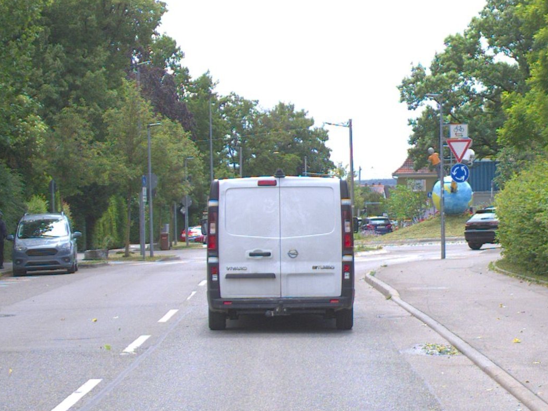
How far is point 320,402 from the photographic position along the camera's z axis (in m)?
13.9

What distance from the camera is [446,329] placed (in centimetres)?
2177

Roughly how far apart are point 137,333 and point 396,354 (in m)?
4.37

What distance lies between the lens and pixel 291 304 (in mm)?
21548

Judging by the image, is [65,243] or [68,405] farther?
[65,243]

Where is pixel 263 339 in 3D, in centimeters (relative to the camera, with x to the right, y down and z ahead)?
(-12, 151, 2038)

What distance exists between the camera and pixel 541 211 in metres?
37.0

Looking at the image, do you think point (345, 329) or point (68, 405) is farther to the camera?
point (345, 329)

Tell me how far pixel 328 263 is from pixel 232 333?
145 centimetres

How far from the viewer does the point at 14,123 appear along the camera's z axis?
66.1m

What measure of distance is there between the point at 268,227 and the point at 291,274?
634 mm

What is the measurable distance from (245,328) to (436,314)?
3490 millimetres

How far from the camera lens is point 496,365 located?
16.9 metres

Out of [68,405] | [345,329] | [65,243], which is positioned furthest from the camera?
[65,243]

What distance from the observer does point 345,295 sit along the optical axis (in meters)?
21.4

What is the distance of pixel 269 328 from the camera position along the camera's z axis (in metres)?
22.2

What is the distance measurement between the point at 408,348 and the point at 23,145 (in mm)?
49245

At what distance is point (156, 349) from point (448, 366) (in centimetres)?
347

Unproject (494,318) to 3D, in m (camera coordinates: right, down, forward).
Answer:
(2.82, 1.44, 22.91)

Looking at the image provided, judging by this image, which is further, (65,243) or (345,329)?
(65,243)

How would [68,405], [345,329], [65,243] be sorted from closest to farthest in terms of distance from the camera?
[68,405], [345,329], [65,243]

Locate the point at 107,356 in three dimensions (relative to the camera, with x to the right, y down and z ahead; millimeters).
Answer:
(-1687, 1521, 18302)

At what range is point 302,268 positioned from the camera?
71.1 feet
